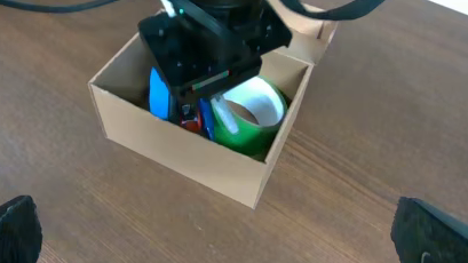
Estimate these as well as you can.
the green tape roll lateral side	Right.
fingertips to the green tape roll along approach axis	32.6 centimetres.
